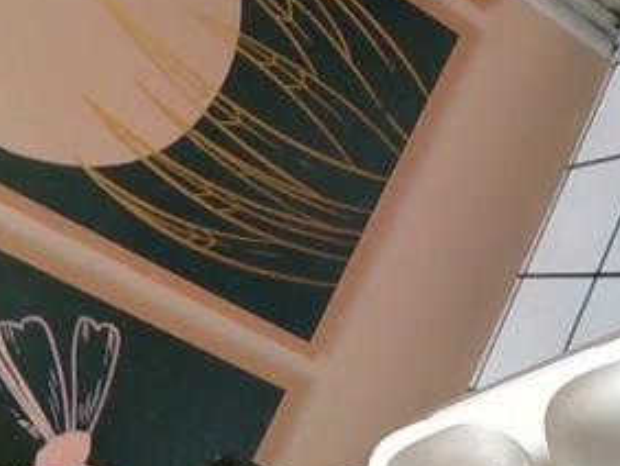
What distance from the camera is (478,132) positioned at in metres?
0.78

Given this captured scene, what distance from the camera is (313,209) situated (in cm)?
73.0

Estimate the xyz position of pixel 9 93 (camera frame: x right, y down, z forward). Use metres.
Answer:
(-0.223, -0.104, 0.670)

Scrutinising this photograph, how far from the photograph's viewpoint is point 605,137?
67.0 cm

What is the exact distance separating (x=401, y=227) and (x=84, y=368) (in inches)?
11.11

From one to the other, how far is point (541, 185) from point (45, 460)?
1.558 feet

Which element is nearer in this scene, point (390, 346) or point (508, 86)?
point (390, 346)

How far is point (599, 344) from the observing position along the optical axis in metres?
0.09

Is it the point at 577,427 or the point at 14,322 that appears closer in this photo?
the point at 577,427

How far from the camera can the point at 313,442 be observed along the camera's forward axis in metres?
0.71

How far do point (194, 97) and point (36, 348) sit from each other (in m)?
0.23

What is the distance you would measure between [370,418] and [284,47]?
0.32 meters

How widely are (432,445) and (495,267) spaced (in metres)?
0.66

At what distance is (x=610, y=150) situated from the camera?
25.86 inches

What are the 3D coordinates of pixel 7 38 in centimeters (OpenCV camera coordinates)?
(-22.5, -14.5, 67.2)

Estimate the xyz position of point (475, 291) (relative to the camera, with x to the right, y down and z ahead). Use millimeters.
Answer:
(147, 51, 757)

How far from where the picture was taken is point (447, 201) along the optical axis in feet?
2.50

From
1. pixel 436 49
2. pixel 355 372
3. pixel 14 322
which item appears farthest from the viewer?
pixel 436 49

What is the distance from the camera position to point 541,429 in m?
0.09

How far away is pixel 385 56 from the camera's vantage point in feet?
2.49

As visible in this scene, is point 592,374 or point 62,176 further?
point 62,176

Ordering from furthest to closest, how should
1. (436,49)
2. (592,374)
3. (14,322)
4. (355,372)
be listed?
(436,49) > (355,372) > (14,322) > (592,374)

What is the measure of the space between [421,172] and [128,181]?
0.25 m
